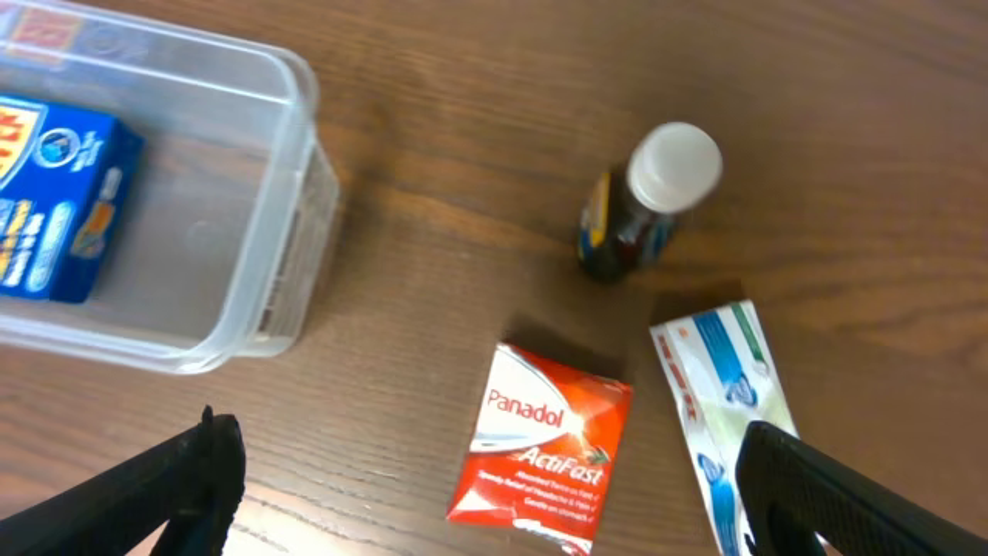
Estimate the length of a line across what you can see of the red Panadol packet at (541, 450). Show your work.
Physical span ≈ 6.7 cm
Edge pixels: (475, 431), (610, 470)
Apparent span = √((610 − 475)² + (470 − 431)²) = 141 px
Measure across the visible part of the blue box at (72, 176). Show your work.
Physical span ≈ 10.1 cm
Edge pixels: (72, 107), (72, 301)
Apparent span = 301 − 107 = 194 px
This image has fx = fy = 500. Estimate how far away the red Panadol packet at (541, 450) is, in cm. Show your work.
Depth = focal length × physical span / apparent span = 500 × 6.7 / 141 = 23.8 cm
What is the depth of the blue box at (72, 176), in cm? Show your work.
Depth = focal length × physical span / apparent span = 500 × 10.1 / 194 = 26.0 cm
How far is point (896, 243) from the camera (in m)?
0.304
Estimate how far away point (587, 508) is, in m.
0.231
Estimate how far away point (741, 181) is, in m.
0.308
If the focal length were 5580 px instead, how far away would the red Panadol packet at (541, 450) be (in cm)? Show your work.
Depth = focal length × physical span / apparent span = 5580 × 6.7 / 141 = 265.1 cm
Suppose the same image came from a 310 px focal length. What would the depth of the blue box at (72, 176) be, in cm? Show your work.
Depth = focal length × physical span / apparent span = 310 × 10.1 / 194 = 16.1 cm
